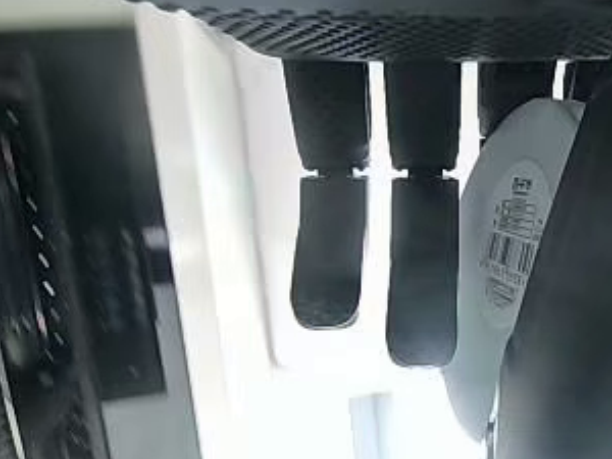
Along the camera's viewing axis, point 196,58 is 0.706 meters out.
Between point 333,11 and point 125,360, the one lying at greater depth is point 125,360.
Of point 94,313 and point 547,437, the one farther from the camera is point 94,313.
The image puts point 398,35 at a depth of 0.097 meters.
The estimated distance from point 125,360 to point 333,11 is 0.763 meters.
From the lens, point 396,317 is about 0.148 meters away.
